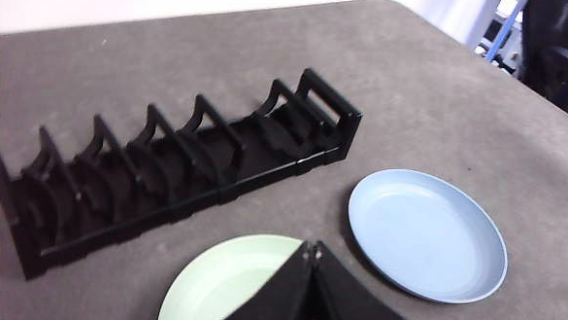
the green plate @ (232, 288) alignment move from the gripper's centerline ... left by 8 cm, then down by 19 cm
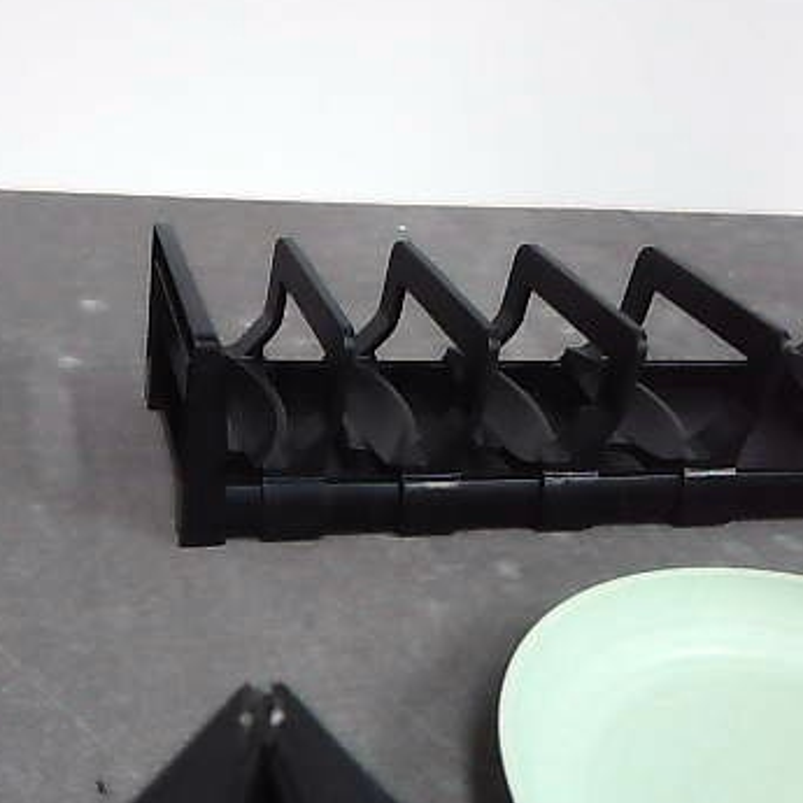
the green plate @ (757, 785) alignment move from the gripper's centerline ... right by 14 cm, then down by 10 cm
